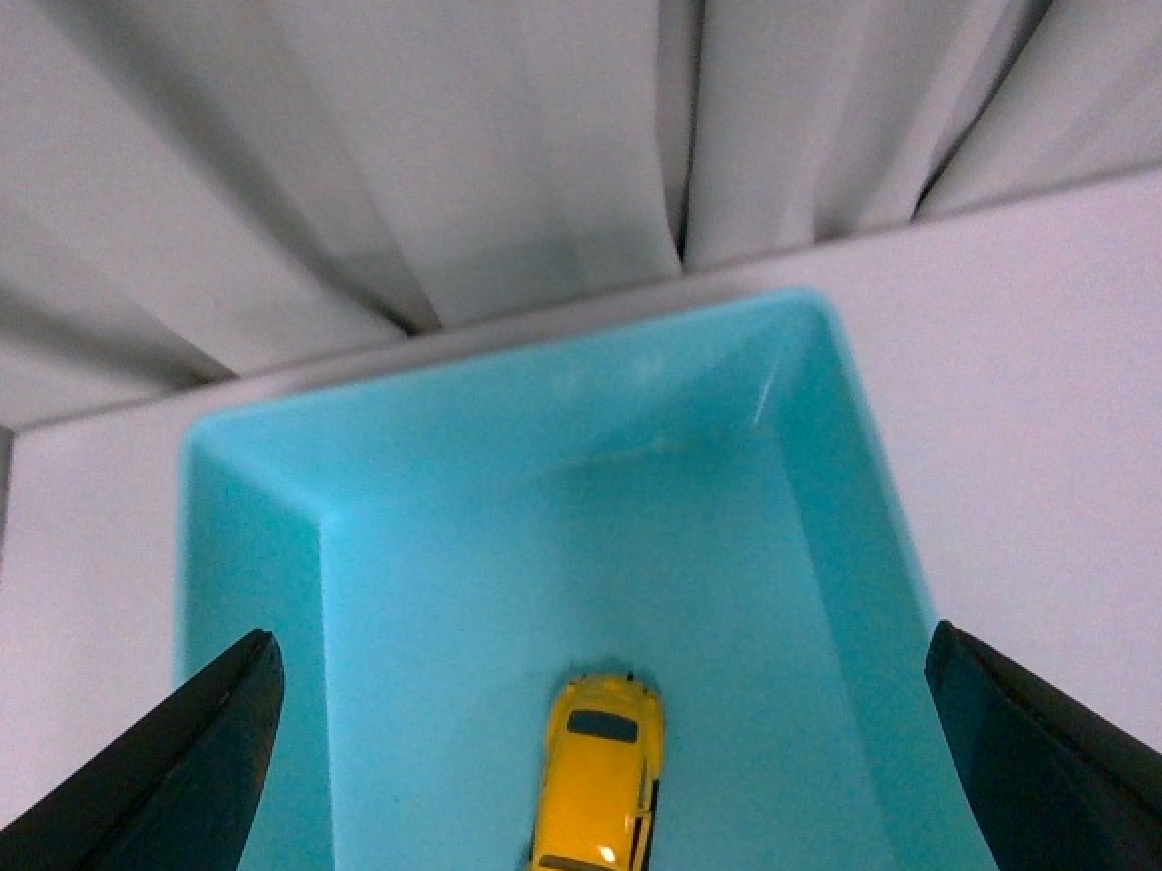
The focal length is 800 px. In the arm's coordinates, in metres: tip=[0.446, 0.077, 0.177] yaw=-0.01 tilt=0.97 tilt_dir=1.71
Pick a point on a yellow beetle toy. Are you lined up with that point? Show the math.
Yellow beetle toy: at (600, 801)
Spot straight below the gripper: (651, 767)
Offset right in the image ≈ -0.019 m
Offset up in the image ≈ -0.012 m
Image right, in the arm's axes = (cos(yaw), sin(yaw)) = (cos(-0.01), sin(-0.01)) = (1.000, -0.010)
Image up, in the arm's axes = (-sin(yaw), cos(yaw)) = (0.010, 1.000)
Move = offset right · image right + offset up · image up = -0.019 · (1.000, -0.010) + (-0.012) · (0.010, 1.000) = (-0.019, -0.012) m
Target = tip + move = (0.446, 0.077) + (-0.019, -0.012) = (0.427, 0.065) m
Length of the move = √((-0.019)² + (-0.012)²) = 0.022 m
Lined up (within 0.02 m)? 0.022 ≥ 0.02, so no
